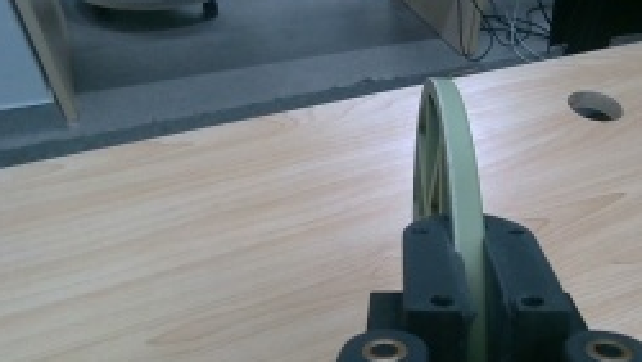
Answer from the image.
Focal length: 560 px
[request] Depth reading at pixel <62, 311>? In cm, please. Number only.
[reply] 31.8
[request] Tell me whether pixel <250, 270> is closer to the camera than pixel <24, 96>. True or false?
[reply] True
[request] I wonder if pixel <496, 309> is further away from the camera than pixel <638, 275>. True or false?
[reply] False
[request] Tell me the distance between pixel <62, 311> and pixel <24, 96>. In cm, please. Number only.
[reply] 128.7
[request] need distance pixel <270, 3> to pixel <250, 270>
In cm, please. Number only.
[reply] 183.7
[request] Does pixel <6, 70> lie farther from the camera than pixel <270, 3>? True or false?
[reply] False
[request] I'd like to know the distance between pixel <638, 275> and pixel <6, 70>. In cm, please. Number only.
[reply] 144.0
